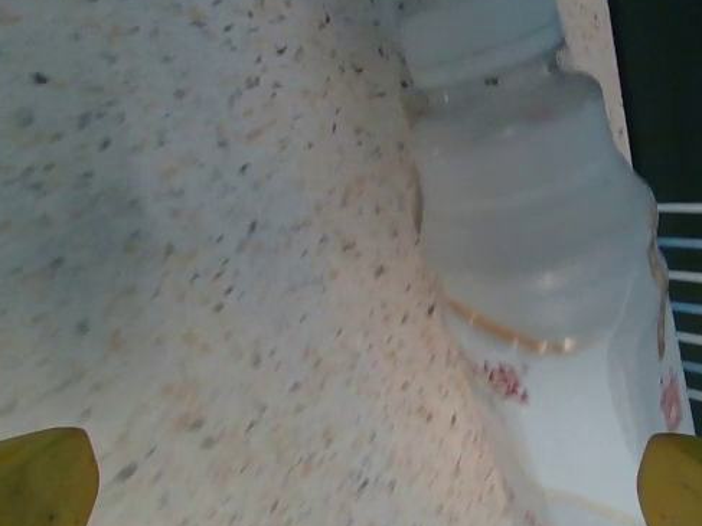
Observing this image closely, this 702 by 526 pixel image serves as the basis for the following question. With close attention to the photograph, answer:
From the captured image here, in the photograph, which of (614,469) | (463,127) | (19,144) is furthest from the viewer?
(614,469)

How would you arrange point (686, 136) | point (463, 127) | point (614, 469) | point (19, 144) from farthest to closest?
point (686, 136) → point (614, 469) → point (463, 127) → point (19, 144)

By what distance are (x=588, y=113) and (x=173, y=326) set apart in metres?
0.114

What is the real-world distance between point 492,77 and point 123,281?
0.324 ft

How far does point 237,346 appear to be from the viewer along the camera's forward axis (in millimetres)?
150

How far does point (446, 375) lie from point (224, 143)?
4.40 inches

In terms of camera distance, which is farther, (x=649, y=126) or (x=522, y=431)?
(x=649, y=126)

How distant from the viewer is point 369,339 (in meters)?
0.176

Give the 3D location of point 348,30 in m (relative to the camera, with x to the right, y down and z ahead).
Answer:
(-0.001, -0.066, 0.159)

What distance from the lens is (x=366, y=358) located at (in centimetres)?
17.7

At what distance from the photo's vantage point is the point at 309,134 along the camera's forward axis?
0.156 m

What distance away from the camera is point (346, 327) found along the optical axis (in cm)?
17.1

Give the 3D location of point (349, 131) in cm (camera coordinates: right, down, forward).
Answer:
(0.0, -3.8, 16.3)

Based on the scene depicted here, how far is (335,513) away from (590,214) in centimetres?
11.8

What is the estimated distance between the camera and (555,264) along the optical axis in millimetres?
139

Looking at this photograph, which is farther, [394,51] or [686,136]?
[686,136]

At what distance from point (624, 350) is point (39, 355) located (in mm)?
143

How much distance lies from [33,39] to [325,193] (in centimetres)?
7.9

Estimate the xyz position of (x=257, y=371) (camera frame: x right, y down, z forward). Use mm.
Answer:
(-26, 30, 154)

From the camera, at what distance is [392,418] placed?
186 mm

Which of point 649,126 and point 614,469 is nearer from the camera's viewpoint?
point 614,469

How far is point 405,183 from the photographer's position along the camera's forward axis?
178mm

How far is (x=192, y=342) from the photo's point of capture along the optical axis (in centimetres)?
14.2
